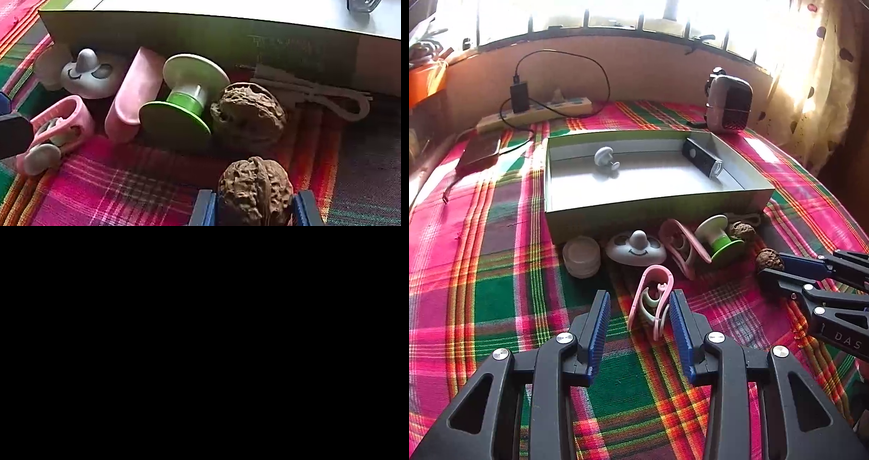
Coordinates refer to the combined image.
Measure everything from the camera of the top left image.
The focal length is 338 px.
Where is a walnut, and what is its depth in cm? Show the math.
Pixel: (249, 110)
Endpoints: (219, 98), (274, 144)
Apparent span = sqrt((274 - 219)^2 + (144 - 98)^2) = 72 px
Physical span: about 3.0 cm
Distance from the camera = focal length * physical span / apparent span = 338 * 3.0 / 72 = 14.1 cm
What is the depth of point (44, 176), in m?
0.150
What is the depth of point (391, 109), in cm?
15.6
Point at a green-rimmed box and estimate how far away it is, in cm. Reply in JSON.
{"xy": [232, 33], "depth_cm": 16.1}
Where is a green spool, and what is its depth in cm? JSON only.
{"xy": [186, 97], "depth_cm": 14.3}
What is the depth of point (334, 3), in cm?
21.6
